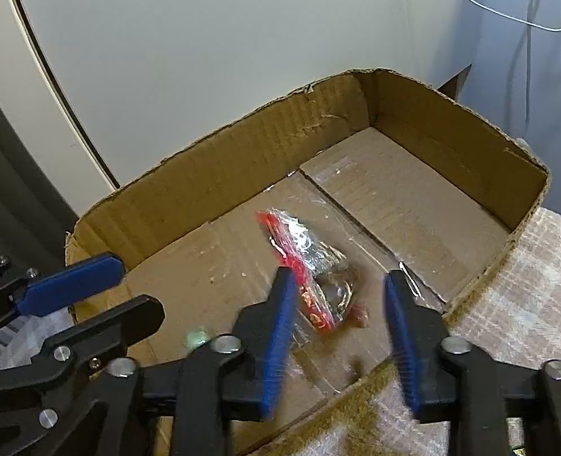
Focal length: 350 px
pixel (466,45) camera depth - 48.9 centimetres
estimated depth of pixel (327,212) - 24.0 centimetres
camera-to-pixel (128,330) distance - 12.5 centimetres
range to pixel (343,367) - 17.7 centimetres
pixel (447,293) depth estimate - 18.5 centimetres
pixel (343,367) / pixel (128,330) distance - 11.2 centimetres
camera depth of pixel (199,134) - 28.9 centimetres
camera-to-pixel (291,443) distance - 16.1 centimetres
